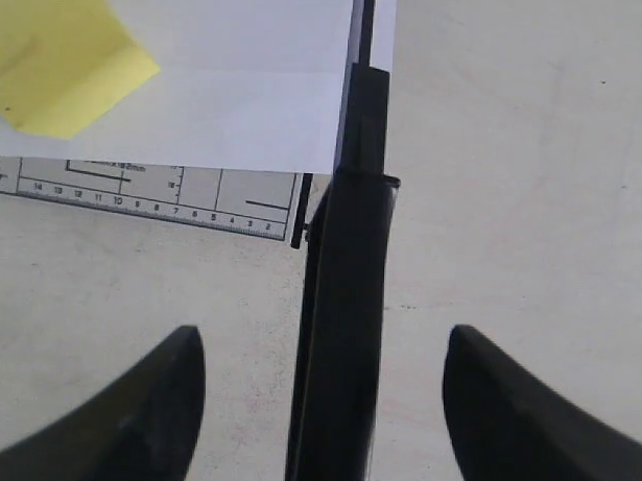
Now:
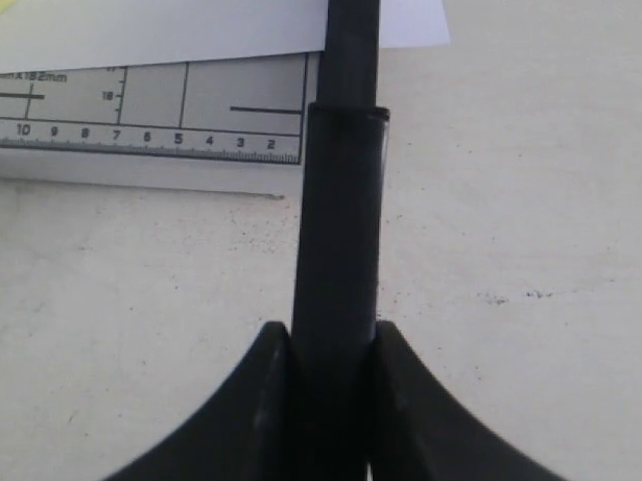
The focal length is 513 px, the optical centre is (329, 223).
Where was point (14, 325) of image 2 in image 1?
[96, 292]
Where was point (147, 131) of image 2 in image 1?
[195, 211]
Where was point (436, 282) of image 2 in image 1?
hidden
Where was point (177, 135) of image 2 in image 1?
[213, 215]
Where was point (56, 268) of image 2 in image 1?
[122, 261]
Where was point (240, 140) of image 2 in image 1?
[250, 222]
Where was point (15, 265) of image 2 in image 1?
[95, 256]
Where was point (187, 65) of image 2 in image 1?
[221, 171]
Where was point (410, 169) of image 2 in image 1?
hidden
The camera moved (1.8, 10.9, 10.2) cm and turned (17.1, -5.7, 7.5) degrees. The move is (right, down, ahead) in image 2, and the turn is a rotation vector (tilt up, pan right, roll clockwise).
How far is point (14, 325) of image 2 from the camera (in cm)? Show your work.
In image 1: (96, 292)
Lens distortion: small
Without the rotation = (96, 292) rotated by (-17.1, 5.7, -7.5) degrees = (158, 483)
Shift in y = 483 - 325 = 158 px
Pixels from centre = 483 - 223 = 260 px
Depth = (focal length * move down - pixels from centre * move ahead) / shift = (513 * 10.9 - 260 * 10.2) / 158 = (5591.7 - 2652) / 158 = 2939.7 / 158 = 18.6 cm
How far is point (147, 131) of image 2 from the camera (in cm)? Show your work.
In image 1: (195, 211)
Lens distortion: small
Without the rotation = (195, 211) rotated by (-17.1, 5.7, -7.5) degrees = (254, 381)
Shift in y = 381 - 131 = 250 px
Pixels from centre = 381 - 223 = 158 px
Depth = (focal length * move down - pixels from centre * move ahead) / shift = (513 * 10.9 - 158 * 10.2) / 250 = (5591.7 - 1611.6) / 250 = 3980.1 / 250 = 15.9 cm
